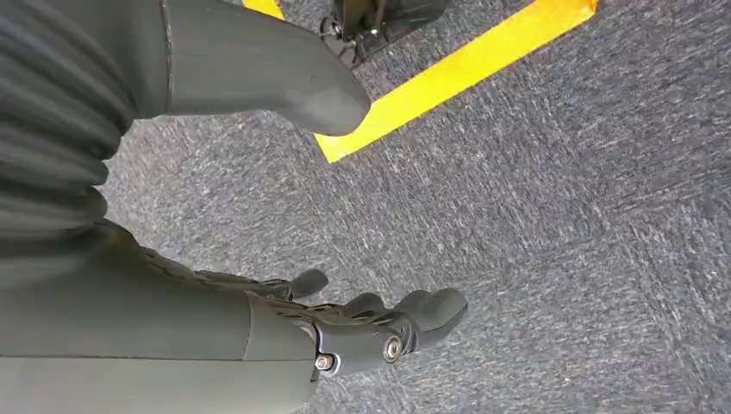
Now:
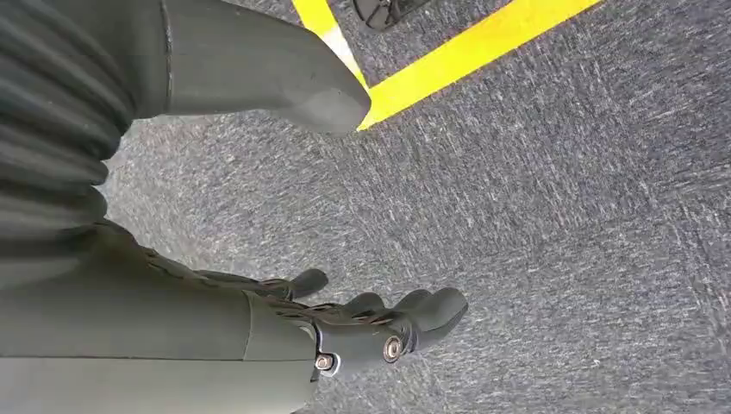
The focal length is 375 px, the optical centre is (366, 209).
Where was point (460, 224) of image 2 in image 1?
[431, 250]
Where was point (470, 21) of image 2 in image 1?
[430, 61]
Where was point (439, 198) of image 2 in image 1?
[409, 226]
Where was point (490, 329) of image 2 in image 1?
[465, 353]
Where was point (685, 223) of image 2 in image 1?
[636, 243]
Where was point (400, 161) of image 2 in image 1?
[371, 191]
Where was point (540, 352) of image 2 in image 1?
[513, 373]
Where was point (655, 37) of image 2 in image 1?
[595, 76]
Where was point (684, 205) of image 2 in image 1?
[634, 227]
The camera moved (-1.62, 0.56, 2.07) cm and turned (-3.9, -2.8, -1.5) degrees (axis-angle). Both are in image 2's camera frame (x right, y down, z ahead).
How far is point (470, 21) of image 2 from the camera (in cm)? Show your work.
Match in image 1: (430, 61)
Lens distortion: small
With the camera's turn undone = (430, 61) rotated by (3.9, 2.8, 1.5) degrees = (456, 31)
Parallax in x = 456 - 470 = -14 px
Pixels from centre = 456 - 366 = 90 px
Depth = (focal length * move right - pixels from centre * move ahead) / parallax = (375 * (-1.62) - 90 * 2.07) / (-14) = (-607.5 - 186.3) / (-14) = -793.8 / (-14) = 56.7 cm
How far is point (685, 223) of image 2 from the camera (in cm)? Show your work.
Match in image 1: (636, 243)
Lens distortion: small
With the camera's turn undone = (636, 243) rotated by (3.9, 2.8, 1.5) degrees = (663, 226)
Parallax in x = 663 - 685 = -22 px
Pixels from centre = 663 - 366 = 297 px
Depth = (focal length * move right - pixels from centre * move ahead) / parallax = (375 * (-1.62) - 297 * 2.07) / (-22) = (-607.5 - 614.79) / (-22) = -1222.29 / (-22) = 55.6 cm
